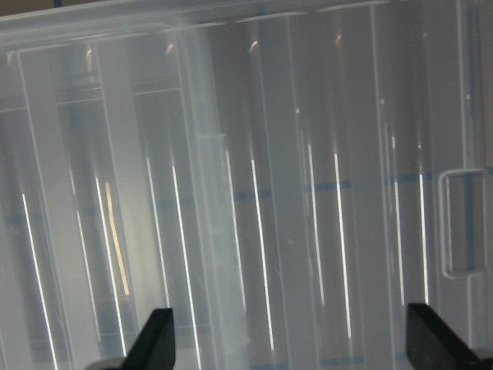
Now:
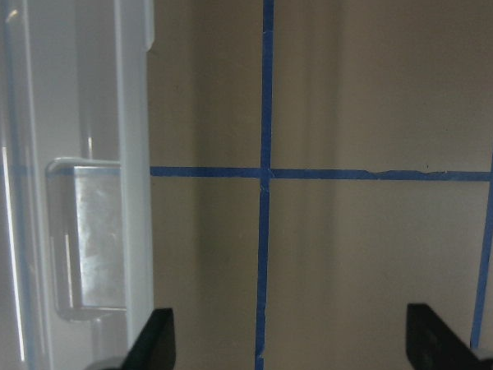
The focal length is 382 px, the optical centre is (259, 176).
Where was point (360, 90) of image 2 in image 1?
out of view
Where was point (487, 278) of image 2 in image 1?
out of view
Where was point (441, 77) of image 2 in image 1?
out of view
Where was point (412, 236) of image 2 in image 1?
out of view
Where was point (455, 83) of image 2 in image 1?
out of view
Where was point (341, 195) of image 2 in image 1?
out of view
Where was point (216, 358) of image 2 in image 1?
hidden
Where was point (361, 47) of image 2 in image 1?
out of view
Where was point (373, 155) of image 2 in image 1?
out of view
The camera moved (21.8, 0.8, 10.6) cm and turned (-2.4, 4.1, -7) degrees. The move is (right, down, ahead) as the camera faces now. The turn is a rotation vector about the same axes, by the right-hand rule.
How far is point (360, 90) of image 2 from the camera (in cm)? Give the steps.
In image 1: out of view, so can't triangulate
Estimated depth ≈ 37.5 cm
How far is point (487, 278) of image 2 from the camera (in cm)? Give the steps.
In image 1: out of view, so can't triangulate
Estimated depth ≈ 41.5 cm
